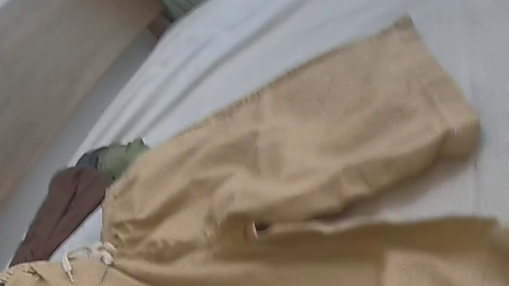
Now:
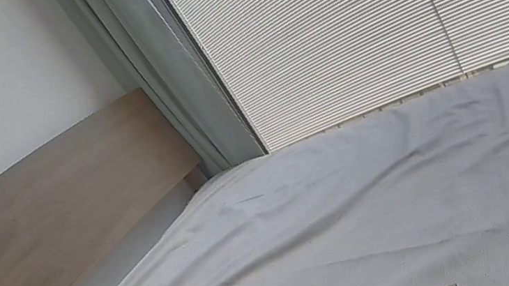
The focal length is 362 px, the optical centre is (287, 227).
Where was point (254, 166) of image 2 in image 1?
[218, 0]
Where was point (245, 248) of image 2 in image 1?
[211, 56]
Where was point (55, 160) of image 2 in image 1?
[15, 19]
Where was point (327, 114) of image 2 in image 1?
out of view
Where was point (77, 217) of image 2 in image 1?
[44, 72]
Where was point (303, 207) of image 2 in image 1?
[267, 11]
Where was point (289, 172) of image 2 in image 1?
out of view
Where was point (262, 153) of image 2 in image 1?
out of view
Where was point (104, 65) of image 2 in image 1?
out of view
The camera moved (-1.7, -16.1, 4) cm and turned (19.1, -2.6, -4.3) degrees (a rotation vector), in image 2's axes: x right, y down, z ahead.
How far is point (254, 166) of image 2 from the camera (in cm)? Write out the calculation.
Match in image 1: (218, 0)
Lens distortion: too large to triangulate
Estimated depth ≈ 126.3 cm
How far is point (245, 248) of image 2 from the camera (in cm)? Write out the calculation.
Match in image 1: (211, 56)
Lens distortion: too large to triangulate
Estimated depth ≈ 76.3 cm
